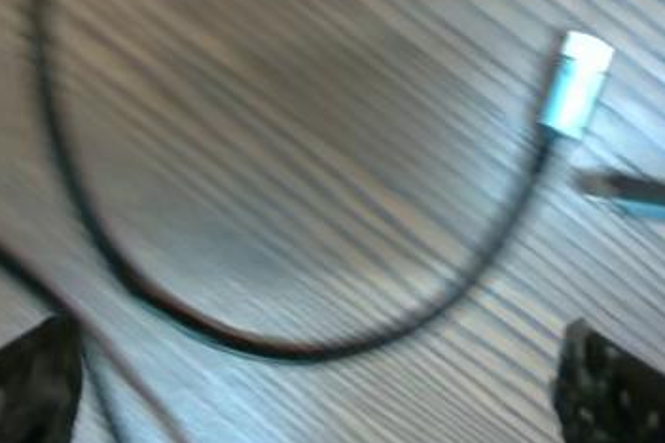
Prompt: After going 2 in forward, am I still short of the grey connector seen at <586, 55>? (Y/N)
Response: Y

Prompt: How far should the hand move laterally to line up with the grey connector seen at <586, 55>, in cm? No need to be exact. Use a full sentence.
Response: The lateral offset of the grey connector seen at <586, 55> from the gripper fingertips is 8 cm to the right.

